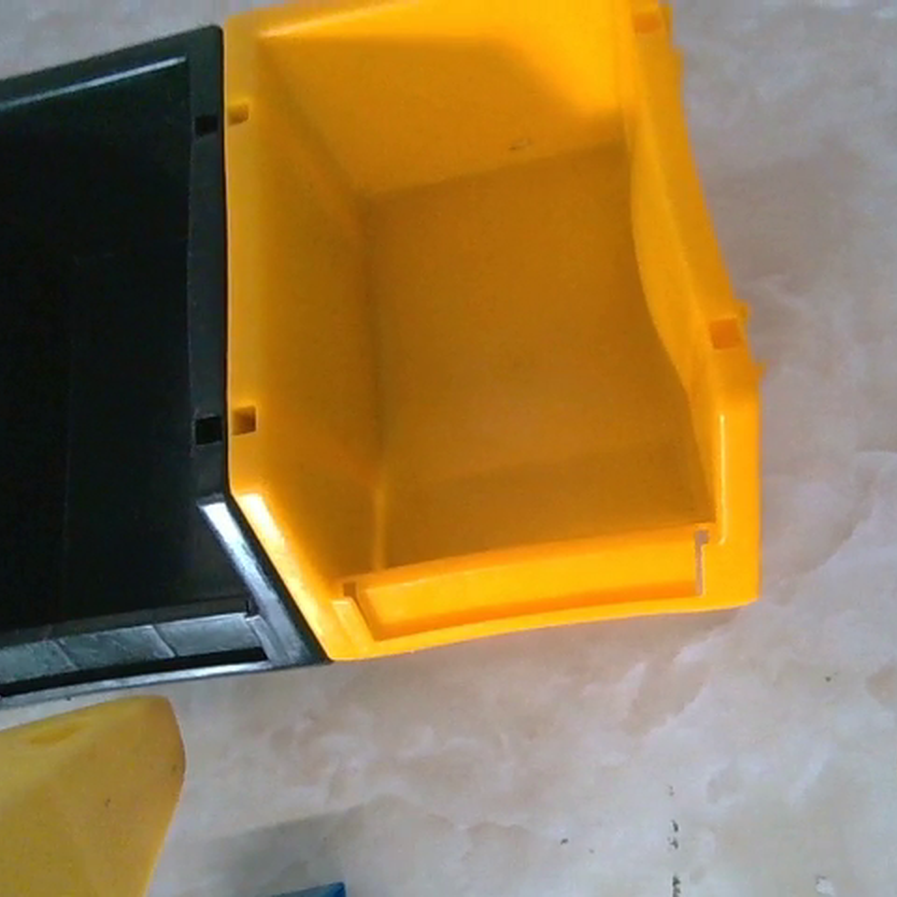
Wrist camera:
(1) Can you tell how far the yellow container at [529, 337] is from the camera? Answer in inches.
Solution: ~9.9 in
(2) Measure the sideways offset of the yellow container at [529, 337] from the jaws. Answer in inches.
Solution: left by 0.1 in
